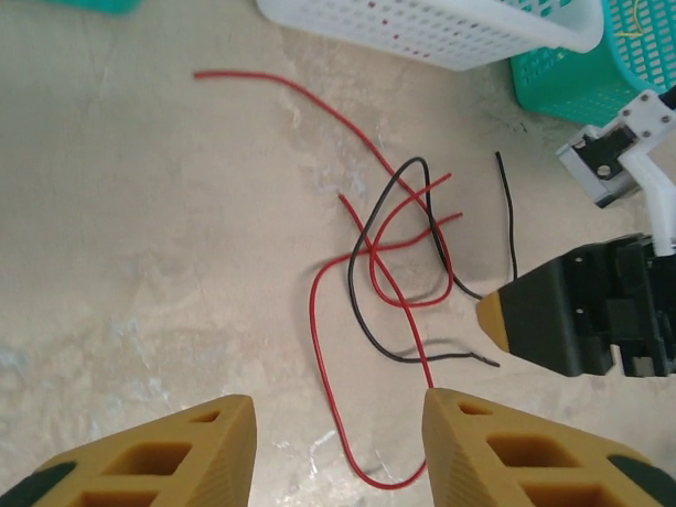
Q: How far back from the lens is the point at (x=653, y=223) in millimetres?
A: 203mm
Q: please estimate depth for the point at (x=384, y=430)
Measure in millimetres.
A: 281mm
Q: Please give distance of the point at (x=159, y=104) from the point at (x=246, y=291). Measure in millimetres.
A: 118mm
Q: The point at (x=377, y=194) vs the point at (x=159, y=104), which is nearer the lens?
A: The point at (x=159, y=104)
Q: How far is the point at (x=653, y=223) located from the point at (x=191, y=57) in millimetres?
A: 265mm
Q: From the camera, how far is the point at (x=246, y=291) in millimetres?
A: 249mm
